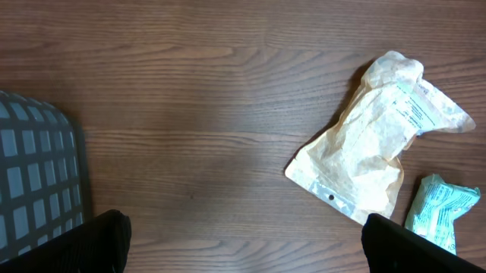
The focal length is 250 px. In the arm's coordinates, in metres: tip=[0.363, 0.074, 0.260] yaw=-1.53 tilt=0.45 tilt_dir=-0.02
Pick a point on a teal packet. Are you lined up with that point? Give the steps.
Teal packet: pixel (444, 200)
Going straight down, the gripper lands at: (237, 158)
Offset right in the picture ~ 0.289 m
Offset up in the picture ~ -0.055 m
Picture right, in the arm's axes = (cos(yaw), sin(yaw)) = (cos(-1.53), sin(-1.53)) = (0.041, -0.999)
Picture up, in the arm's axes = (-sin(yaw), cos(yaw)) = (0.999, 0.041)
Move = offset right * picture right + offset up * picture up = 0.289 * (0.041, -0.999) + (-0.055) * (0.999, 0.041) = (-0.043, -0.291) m
New position = tip + move = (0.363, 0.074) + (-0.043, -0.291) = (0.320, -0.217) m
Distance to move = sqrt((-0.043)**2 + (-0.291)**2) = 0.294 m
Lined up (within 0.02 m)? 0.294 >= 0.02, so no
